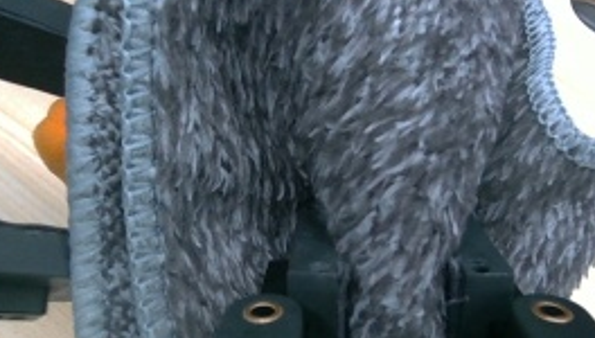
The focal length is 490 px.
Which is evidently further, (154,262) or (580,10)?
(580,10)

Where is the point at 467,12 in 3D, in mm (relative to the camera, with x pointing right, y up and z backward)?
(25, 23, -71)

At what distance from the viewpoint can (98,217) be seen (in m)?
0.074

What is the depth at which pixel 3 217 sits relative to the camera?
0.209m

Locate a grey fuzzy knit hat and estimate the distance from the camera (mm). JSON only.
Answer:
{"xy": [332, 77], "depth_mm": 70}

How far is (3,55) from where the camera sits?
108mm

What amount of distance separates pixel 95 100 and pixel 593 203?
90mm

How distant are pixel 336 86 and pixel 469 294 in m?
0.035

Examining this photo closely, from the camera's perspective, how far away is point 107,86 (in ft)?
0.241

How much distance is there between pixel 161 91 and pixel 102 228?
0.072 ft

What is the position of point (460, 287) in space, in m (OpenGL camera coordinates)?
(0.024, -0.017, -0.069)

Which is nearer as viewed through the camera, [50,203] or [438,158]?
[438,158]

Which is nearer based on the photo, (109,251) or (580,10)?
(109,251)

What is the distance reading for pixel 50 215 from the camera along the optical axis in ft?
0.692

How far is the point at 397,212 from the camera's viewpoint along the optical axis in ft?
0.224

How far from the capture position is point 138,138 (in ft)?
0.239

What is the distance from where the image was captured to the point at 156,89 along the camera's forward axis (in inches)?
2.88

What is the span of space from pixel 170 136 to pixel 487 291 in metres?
0.052
